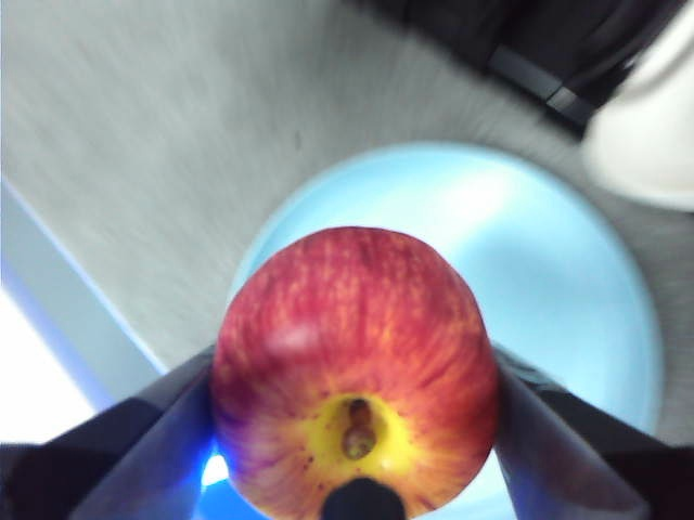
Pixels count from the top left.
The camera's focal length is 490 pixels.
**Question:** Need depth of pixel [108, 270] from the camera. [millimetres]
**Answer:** 304 millimetres.

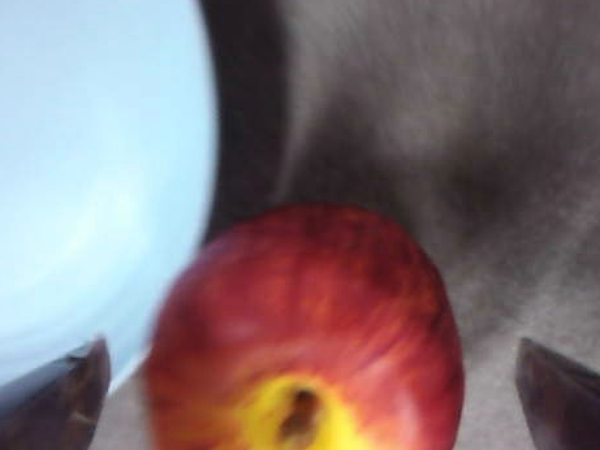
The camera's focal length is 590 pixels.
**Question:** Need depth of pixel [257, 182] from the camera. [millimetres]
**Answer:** 167 millimetres.

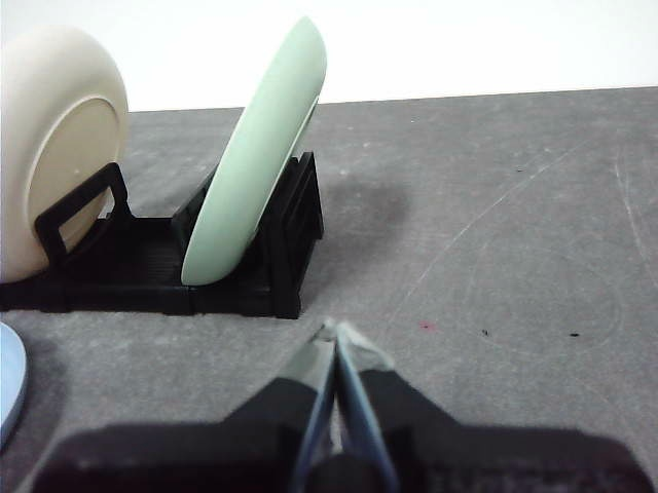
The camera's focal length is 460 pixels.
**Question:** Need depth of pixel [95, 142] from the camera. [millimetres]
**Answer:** 357 millimetres.

